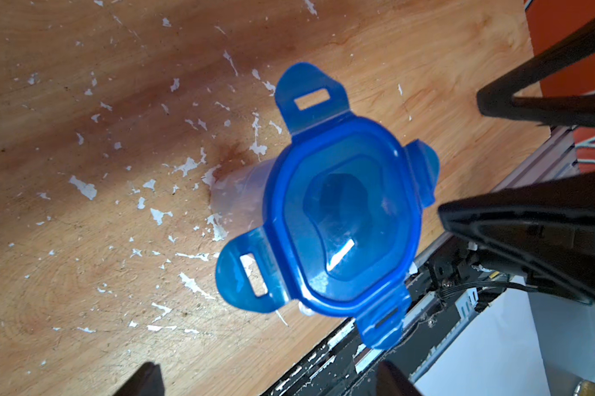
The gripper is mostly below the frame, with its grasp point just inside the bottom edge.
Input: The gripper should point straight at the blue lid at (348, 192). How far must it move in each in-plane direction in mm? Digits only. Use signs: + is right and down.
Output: (+34, -39)
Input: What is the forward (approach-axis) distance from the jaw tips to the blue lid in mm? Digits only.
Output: 53
